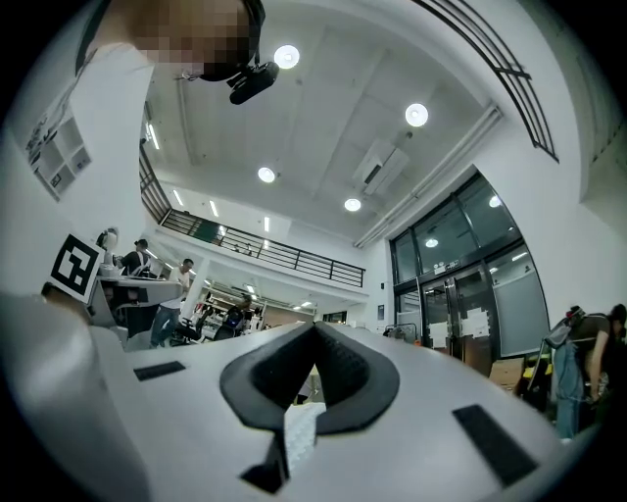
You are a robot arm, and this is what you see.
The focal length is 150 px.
depth check: the spot at pixel [239, 133] vs the spot at pixel [448, 251], which is farther The spot at pixel [239, 133].
Tell me how far into the scene the spot at pixel [239, 214] sits, measured from the camera. 17.8 ft.
Say the depth of the spot at pixel [399, 144]. 11.1 ft.
